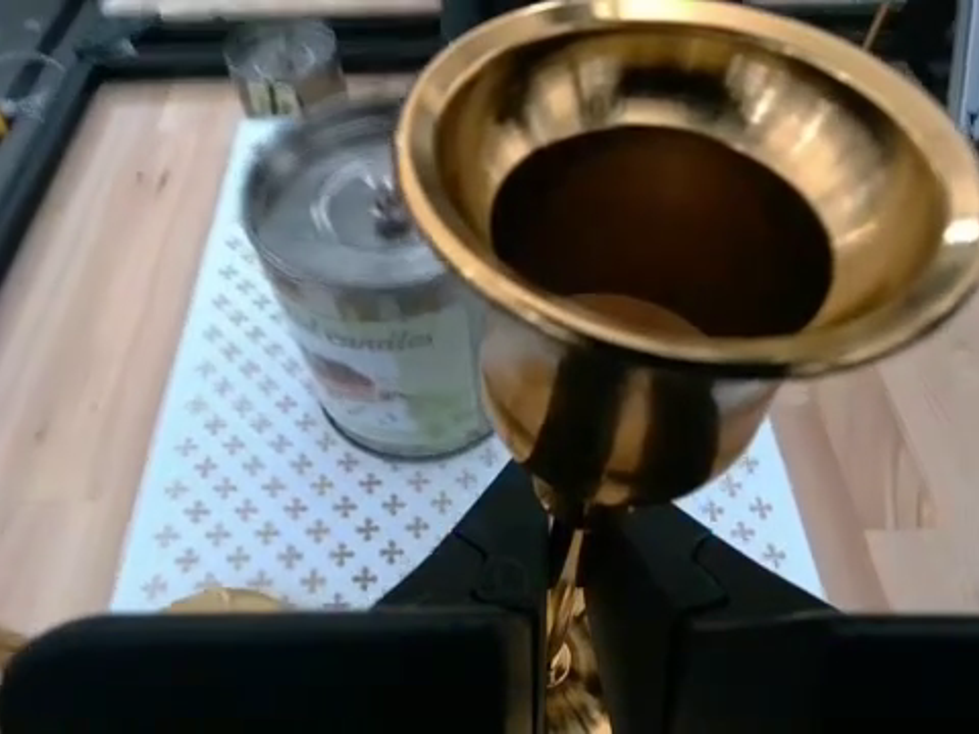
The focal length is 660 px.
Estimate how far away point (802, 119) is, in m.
0.08
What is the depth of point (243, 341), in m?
0.25
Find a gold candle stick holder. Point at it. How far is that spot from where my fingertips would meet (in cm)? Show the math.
Where the fingertips would meet: pixel (564, 489), depth ≈ 11.0 cm
Gold candle stick holder: pixel (692, 204), depth ≈ 8.6 cm
Forward = object depth - fingertip depth = 8.6 - 11.0 = -2.4 cm
Right of the fingertips ≈ 1.5 cm
Down from the fingertips ≈ -4.1 cm
Straight-line distance = √(forward² + right² + down²) = √((-2.4)² + 1.5² + (-4.1)²) = 5.0 cm
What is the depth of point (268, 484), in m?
0.22
